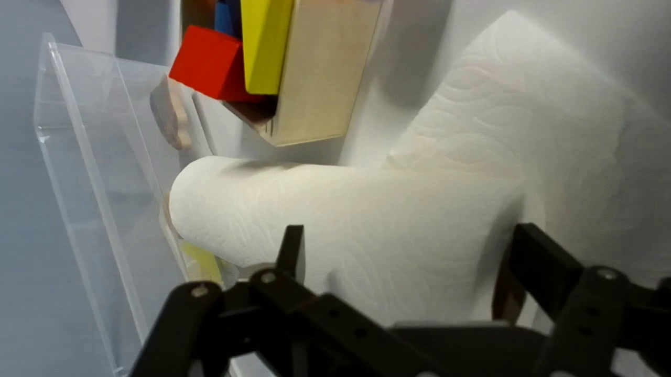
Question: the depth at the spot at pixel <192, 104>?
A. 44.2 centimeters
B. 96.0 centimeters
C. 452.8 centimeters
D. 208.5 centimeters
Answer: A

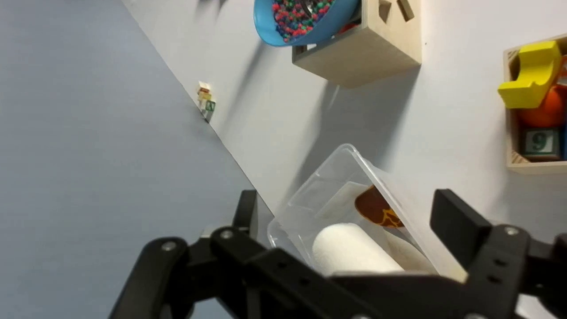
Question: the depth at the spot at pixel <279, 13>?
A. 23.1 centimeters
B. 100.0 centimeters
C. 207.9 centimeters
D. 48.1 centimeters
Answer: D

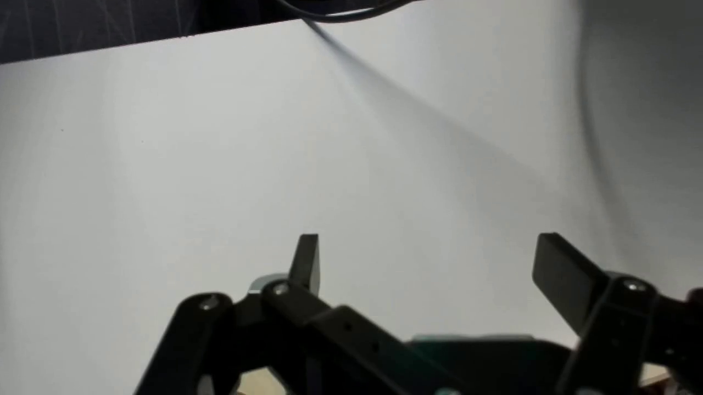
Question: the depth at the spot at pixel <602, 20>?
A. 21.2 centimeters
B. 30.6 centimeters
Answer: B

